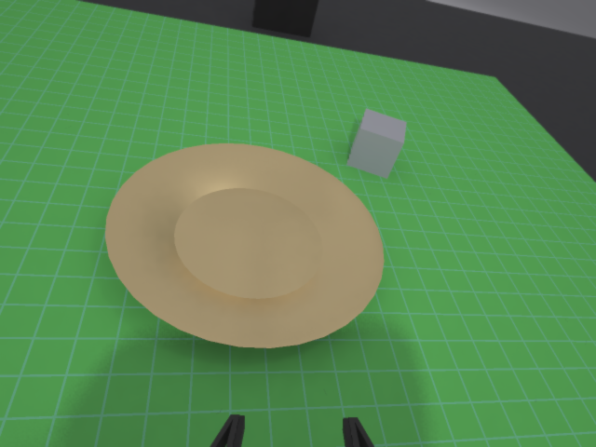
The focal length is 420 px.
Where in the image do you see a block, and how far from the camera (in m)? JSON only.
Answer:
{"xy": [377, 143], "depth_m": 0.317}

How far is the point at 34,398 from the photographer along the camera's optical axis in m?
0.168

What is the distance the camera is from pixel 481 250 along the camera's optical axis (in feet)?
0.977

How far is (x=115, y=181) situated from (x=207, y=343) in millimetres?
128

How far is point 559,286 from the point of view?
28.9 cm

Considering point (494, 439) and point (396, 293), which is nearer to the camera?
point (494, 439)

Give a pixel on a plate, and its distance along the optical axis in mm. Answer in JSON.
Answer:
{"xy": [244, 245], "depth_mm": 245}

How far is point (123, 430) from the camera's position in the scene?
0.547ft

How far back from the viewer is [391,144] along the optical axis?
1.032 feet

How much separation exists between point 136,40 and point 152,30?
33 millimetres

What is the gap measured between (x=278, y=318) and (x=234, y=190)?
0.105 m

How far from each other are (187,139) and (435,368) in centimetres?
22.8

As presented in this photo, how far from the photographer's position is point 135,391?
17.8 cm

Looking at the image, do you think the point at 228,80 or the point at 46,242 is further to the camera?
the point at 228,80

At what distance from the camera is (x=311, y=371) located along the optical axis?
203mm

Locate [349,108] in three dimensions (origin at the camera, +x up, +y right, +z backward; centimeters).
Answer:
(11.2, 5.0, -40.6)

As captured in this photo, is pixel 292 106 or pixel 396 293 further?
pixel 292 106

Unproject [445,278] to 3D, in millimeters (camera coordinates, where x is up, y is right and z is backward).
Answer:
(-36, 95, -269)

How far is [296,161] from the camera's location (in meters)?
0.298
